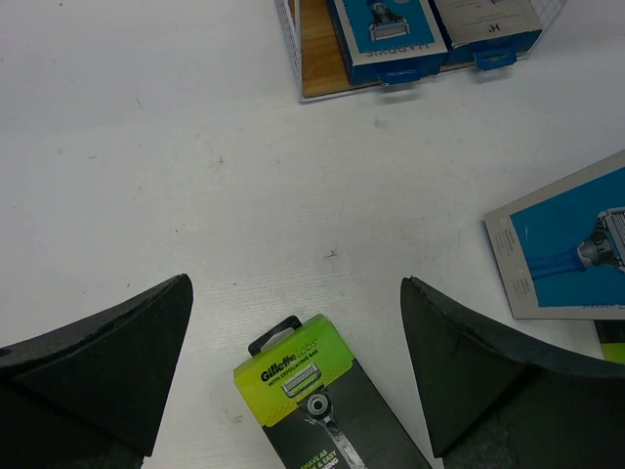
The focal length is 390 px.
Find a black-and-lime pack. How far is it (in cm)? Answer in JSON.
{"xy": [317, 405], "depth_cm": 31.9}
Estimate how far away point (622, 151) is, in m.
0.259
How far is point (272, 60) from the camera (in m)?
0.488
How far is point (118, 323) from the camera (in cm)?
9.5
